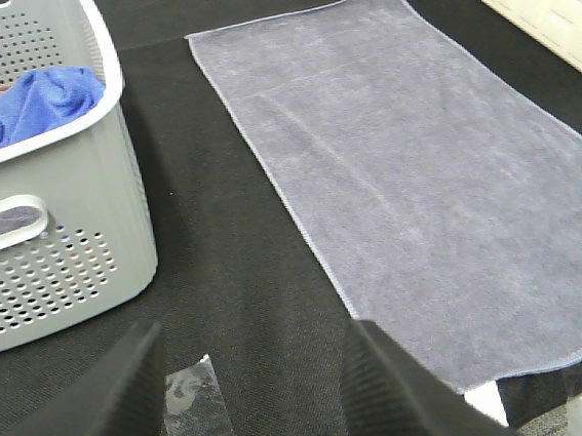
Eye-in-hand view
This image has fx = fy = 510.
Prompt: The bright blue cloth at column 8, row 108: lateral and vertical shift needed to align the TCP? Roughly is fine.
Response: left 221 millimeters, up 4 millimeters

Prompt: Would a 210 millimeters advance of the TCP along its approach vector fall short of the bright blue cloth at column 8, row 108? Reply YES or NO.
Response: YES

